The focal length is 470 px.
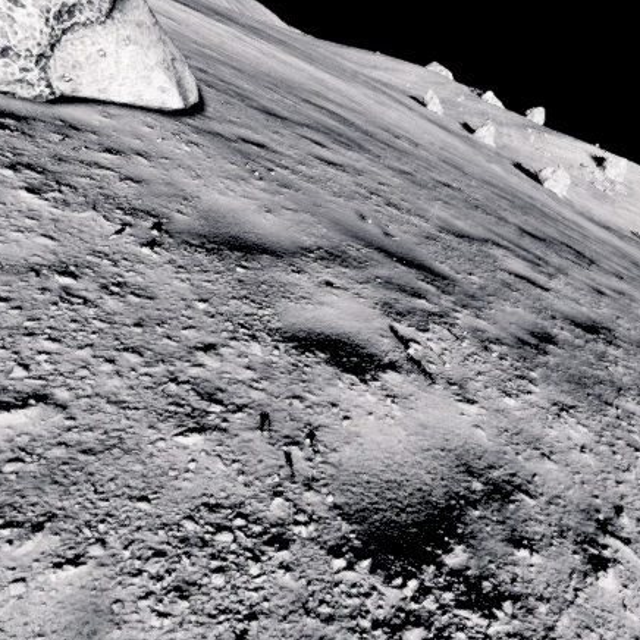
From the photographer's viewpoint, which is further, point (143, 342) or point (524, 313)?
point (524, 313)

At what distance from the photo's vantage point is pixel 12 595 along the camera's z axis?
131 cm

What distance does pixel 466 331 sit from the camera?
3.40 meters

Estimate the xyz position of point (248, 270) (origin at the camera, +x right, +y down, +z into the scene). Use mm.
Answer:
(-438, -327, 3031)

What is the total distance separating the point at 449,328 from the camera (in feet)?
11.0

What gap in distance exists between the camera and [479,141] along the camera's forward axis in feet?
151

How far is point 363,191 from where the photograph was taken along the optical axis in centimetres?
610

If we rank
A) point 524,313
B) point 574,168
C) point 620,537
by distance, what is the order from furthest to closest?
point 574,168
point 524,313
point 620,537

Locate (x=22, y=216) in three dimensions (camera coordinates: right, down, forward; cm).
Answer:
(-159, -58, 268)

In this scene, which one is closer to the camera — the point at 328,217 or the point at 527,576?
the point at 527,576

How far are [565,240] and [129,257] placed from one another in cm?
1153

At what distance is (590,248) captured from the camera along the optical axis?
12.7 meters

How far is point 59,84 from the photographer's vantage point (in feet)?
12.5

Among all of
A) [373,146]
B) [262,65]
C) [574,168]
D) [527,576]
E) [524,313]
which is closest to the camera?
[527,576]

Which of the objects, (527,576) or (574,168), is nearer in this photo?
(527,576)

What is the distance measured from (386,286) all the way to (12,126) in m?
3.00

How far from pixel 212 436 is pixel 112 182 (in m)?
2.31

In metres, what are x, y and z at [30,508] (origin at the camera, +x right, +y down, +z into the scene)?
(-0.81, 0.52, 1.49)

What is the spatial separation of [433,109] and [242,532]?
5837 cm

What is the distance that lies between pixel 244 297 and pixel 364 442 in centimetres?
112

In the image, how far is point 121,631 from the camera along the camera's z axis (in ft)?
4.32

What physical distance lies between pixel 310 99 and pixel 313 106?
109 centimetres

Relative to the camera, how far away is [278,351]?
2.46 metres
